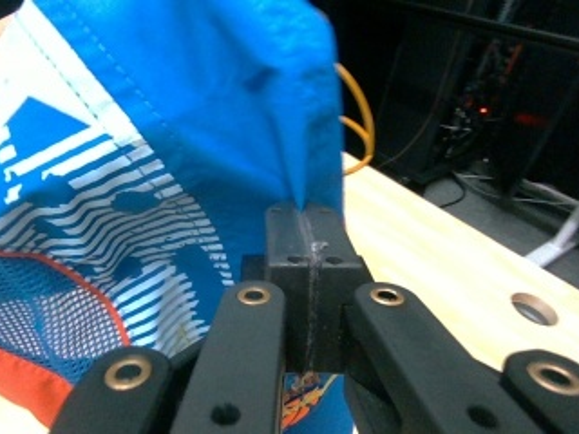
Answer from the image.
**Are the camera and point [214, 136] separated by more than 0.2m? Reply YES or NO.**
NO

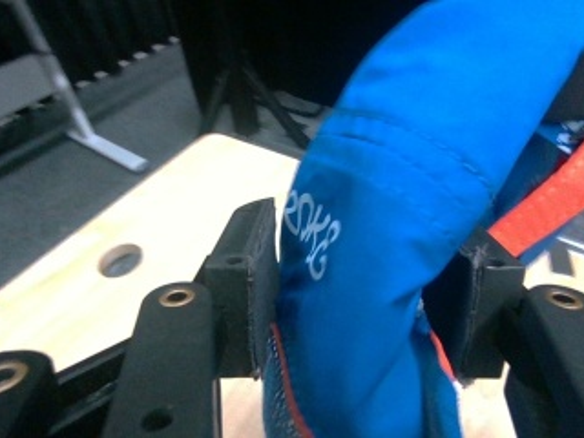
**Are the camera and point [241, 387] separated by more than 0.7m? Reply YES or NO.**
NO

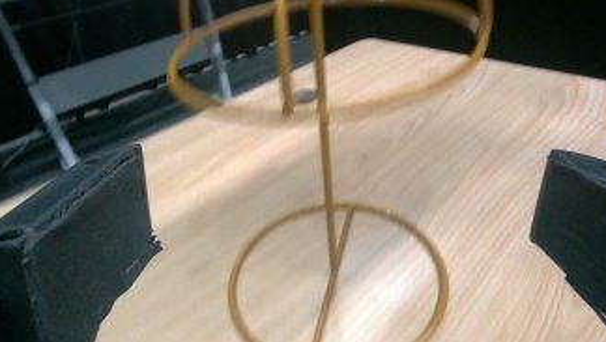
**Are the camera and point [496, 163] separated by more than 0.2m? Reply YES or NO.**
YES

